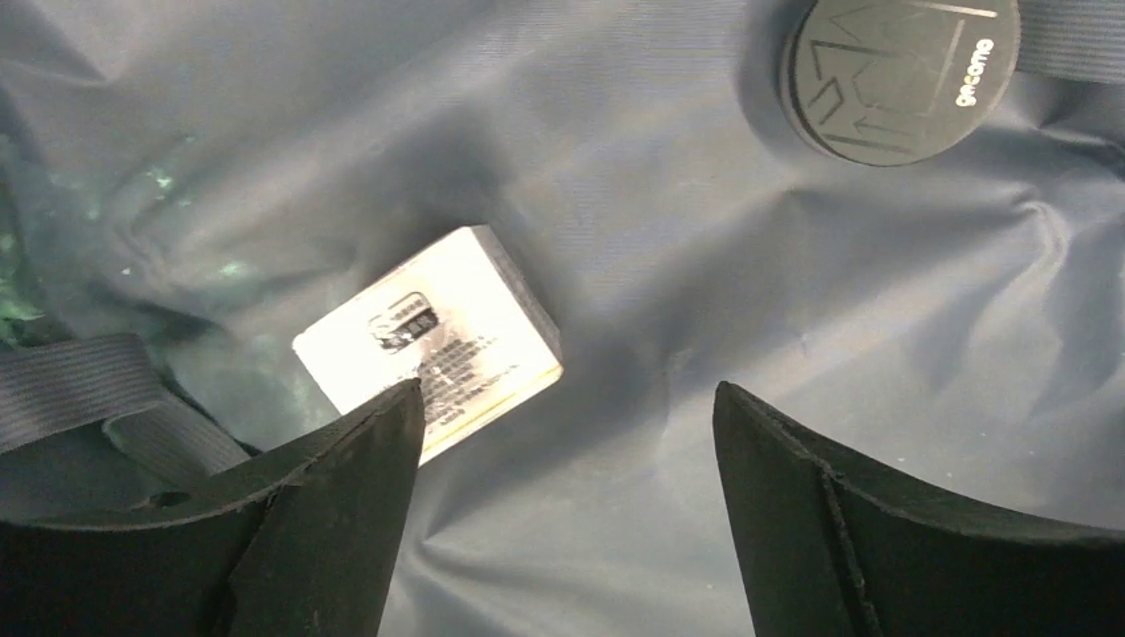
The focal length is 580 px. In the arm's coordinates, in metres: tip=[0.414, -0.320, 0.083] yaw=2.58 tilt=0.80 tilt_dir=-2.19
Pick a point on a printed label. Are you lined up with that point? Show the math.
Printed label: pixel (407, 321)
Going straight down, the gripper lands at: (559, 358)
Gap right in the image ≈ -0.042 m
Gap up in the image ≈ 0.017 m
Image right, in the arm's axes = (cos(yaw), sin(yaw)) = (cos(2.58), sin(2.58)) = (-0.846, 0.533)
Image up, in the arm's axes = (-sin(yaw), cos(yaw)) = (-0.533, -0.846)
Move = gap right × image right + gap up × image up = -0.042 × (-0.846, 0.533) + 0.017 × (-0.533, -0.846) = (0.026, -0.037) m
Goal = tip + move = (0.414, -0.320) + (0.026, -0.037) = (0.440, -0.357) m
Distance to move = √(0.026² + (-0.037)²) = 0.045 m
Lined up (within 0.02 m)? 0.045 ≥ 0.02, so no
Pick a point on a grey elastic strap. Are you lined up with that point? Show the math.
Grey elastic strap: pixel (68, 385)
Going straight down, the gripper lands at: (559, 358)
Gap right in the image ≈ -0.128 m
Gap up in the image ≈ 0.001 m
Image right, in the arm's axes = (cos(yaw), sin(yaw)) = (cos(2.58), sin(2.58)) = (-0.846, 0.533)
Image up, in the arm's axes = (-sin(yaw), cos(yaw)) = (-0.533, -0.846)
Move = gap right × image right + gap up × image up = -0.128 × (-0.846, 0.533) + 0.001 × (-0.533, -0.846) = (0.108, -0.069) m
Goal = tip + move = (0.414, -0.320) + (0.108, -0.069) = (0.522, -0.389) m
Distance to move = √(0.108² + (-0.069)²) = 0.128 m
Lined up (within 0.02 m)? 0.128 ≥ 0.02, so no
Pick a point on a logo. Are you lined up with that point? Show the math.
Logo: pixel (975, 73)
Going straight down, the gripper lands at: (559, 358)
Gap right in the image ≈ 0.121 m
Gap up in the image ≈ 0.091 m
Image right, in the arm's axes = (cos(yaw), sin(yaw)) = (cos(2.58), sin(2.58)) = (-0.846, 0.533)
Image up, in the arm's axes = (-sin(yaw), cos(yaw)) = (-0.533, -0.846)
Move = gap right × image right + gap up × image up = 0.121 × (-0.846, 0.533) + 0.091 × (-0.533, -0.846) = (-0.151, -0.012) m
Goal = tip + move = (0.414, -0.320) + (-0.151, -0.012) = (0.263, -0.332) m
Distance to move = √((-0.151)² + (-0.012)²) = 0.151 m
Lined up (within 0.02 m)? 0.151 ≥ 0.02, so no
